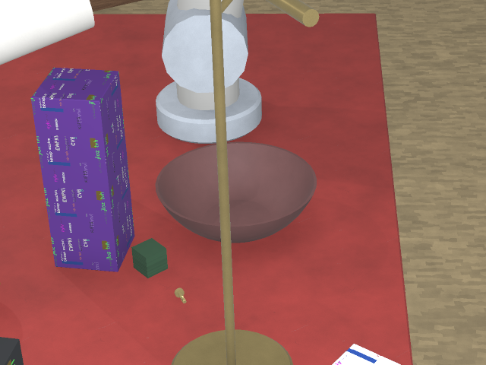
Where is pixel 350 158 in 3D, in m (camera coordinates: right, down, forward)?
(0.133, -0.030, 1.376)

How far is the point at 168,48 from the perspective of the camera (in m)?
1.356

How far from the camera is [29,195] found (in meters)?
1.325

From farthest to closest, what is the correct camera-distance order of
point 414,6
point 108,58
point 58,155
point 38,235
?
point 414,6 → point 108,58 → point 38,235 → point 58,155

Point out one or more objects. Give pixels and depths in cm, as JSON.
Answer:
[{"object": "box", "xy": [84, 167], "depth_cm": 112.3}]

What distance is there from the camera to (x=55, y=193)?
114.6 cm

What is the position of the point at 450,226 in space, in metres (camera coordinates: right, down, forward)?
(0.453, 0.095, 2.422)

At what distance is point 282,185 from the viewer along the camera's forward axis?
1287mm

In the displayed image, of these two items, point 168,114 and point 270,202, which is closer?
point 270,202

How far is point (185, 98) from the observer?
1425mm

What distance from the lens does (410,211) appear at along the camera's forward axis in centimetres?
247.5

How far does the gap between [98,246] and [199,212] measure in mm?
147

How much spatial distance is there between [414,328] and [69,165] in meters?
1.163

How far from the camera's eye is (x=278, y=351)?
41.21 inches

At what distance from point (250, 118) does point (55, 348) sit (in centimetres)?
46.2

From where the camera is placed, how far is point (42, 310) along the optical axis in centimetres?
113.3

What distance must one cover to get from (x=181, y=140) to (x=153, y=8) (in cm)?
215.3

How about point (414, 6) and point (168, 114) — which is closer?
point (168, 114)
